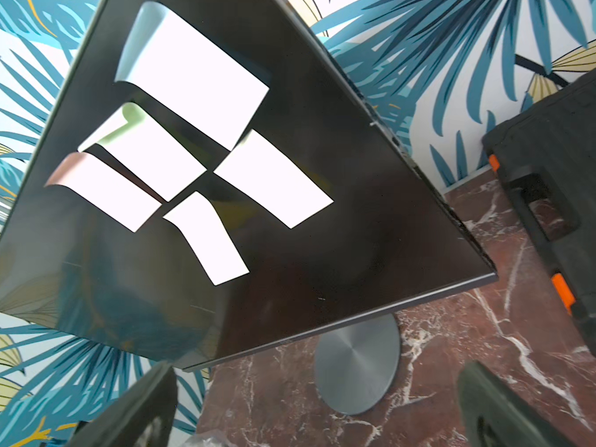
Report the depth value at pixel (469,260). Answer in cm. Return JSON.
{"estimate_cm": 27.4}
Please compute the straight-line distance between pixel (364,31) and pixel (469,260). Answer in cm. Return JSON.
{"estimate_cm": 37.3}
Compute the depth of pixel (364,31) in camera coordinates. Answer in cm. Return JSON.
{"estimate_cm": 45.6}
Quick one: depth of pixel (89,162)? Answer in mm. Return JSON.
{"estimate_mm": 233}
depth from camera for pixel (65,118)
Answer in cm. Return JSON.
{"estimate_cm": 20.5}
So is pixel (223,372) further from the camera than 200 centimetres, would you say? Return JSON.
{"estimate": false}
